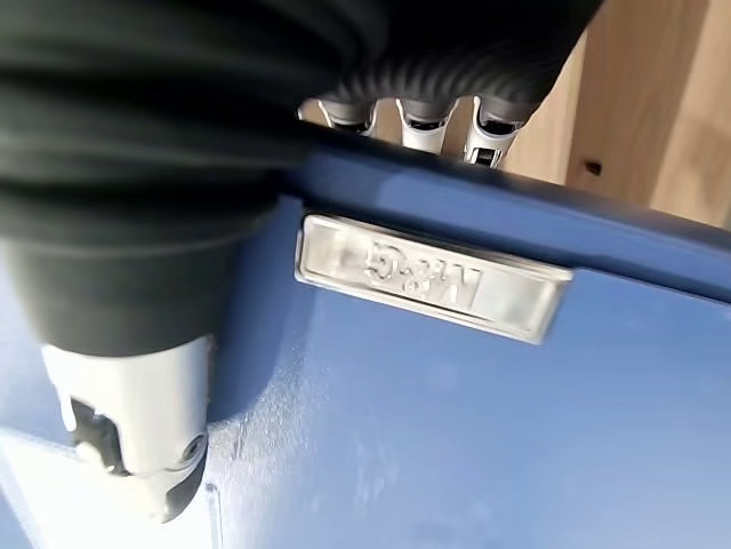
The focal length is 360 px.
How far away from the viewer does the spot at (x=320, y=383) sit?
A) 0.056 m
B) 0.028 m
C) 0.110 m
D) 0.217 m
C) 0.110 m
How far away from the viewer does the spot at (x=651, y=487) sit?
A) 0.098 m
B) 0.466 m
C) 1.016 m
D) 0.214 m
A) 0.098 m
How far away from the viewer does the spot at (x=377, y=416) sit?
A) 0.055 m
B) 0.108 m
B) 0.108 m
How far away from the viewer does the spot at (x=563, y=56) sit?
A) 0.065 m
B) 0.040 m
A) 0.065 m
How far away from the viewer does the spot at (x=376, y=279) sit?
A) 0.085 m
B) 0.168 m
A) 0.085 m
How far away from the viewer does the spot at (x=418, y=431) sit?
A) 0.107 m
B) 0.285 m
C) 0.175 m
A) 0.107 m
